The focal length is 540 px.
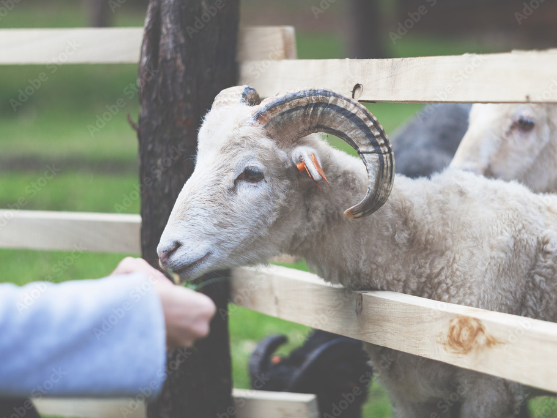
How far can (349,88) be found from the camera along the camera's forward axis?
2.60 meters

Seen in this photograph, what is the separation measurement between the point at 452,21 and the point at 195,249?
24191 millimetres

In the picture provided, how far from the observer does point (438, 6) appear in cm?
2379

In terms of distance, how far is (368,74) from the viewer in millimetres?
2498

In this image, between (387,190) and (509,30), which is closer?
(387,190)

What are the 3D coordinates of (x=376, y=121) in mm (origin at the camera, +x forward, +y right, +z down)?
(2273, 414, -368)

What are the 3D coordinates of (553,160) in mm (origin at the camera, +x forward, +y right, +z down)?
(3971, 2029, -356)

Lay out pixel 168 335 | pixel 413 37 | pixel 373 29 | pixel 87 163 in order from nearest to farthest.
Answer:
pixel 168 335 < pixel 87 163 < pixel 373 29 < pixel 413 37

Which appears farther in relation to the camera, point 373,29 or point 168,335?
point 373,29

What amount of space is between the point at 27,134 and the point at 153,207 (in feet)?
40.6

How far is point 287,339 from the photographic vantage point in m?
4.08

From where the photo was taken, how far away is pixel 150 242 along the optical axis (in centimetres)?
314

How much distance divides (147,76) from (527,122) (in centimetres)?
266

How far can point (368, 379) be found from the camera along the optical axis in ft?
12.1

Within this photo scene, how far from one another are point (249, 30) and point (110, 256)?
4.70 m

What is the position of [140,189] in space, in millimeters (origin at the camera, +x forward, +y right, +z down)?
(3235, -824, -117)

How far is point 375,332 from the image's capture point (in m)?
2.45

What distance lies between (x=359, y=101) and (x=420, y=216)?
24.9 inches

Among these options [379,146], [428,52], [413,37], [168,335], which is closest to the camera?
[168,335]

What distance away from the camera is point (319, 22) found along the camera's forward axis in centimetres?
2968

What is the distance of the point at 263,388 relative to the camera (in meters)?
3.78

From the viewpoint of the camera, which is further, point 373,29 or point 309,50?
point 309,50

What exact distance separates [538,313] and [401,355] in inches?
27.1
